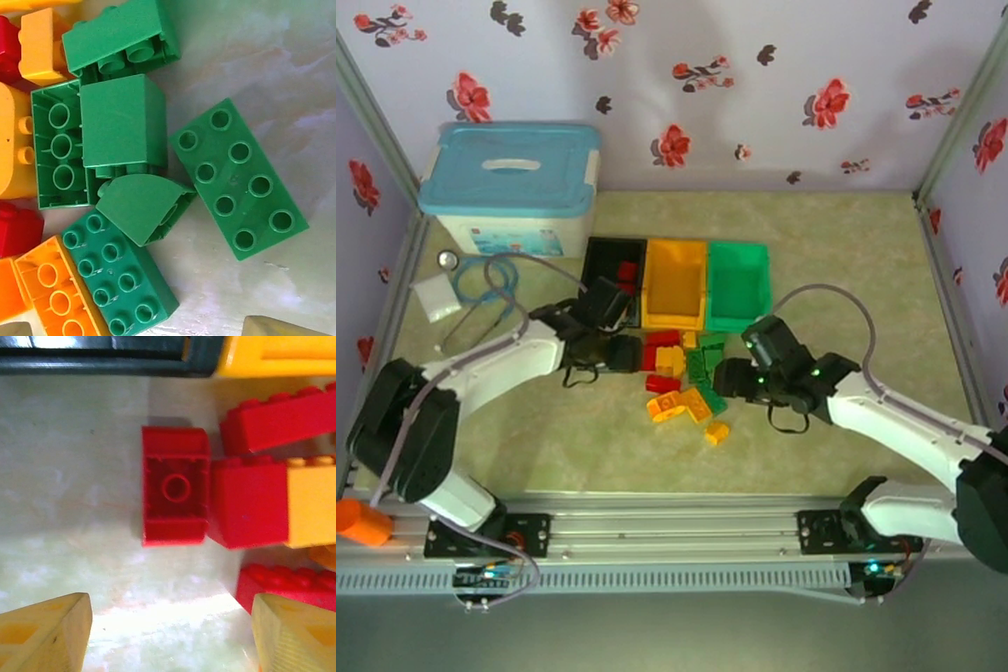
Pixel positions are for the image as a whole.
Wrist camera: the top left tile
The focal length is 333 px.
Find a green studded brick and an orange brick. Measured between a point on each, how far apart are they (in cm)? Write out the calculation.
Green studded brick: at (119, 274), depth ≈ 16.1 cm
Orange brick: at (63, 303), depth ≈ 17.5 cm
Gap across the image ≈ 3.5 cm
Depth gap = 17.5 − 16.1 = 1.4 cm
Total distance = √(gap across the image² + depth gap²) = √(3.5² + 1.4²) = 3.8 cm
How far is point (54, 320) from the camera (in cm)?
17.6
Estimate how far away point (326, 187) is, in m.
0.143
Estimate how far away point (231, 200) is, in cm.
13.7
